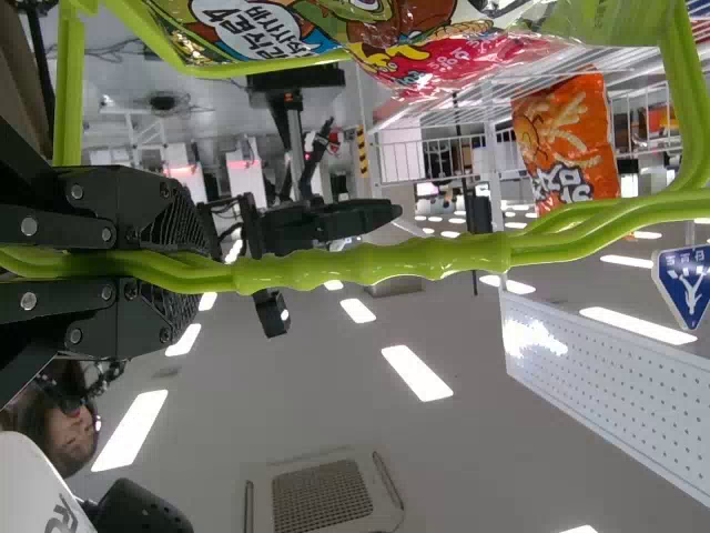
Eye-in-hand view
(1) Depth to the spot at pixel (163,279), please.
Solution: The estimated depth of the spot at pixel (163,279) from the camera is 5.4 in.
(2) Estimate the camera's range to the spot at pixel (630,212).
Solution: From where the picture was taken, the spot at pixel (630,212) is about 5.6 in away.
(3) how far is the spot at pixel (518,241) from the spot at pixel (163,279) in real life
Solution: Straight-line distance, the spot at pixel (163,279) to the spot at pixel (518,241): 4.6 in.
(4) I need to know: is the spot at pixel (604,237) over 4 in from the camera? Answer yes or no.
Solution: yes
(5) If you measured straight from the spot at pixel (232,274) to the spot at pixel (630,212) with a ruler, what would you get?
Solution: The distance of the spot at pixel (232,274) from the spot at pixel (630,212) is about 5.3 in.
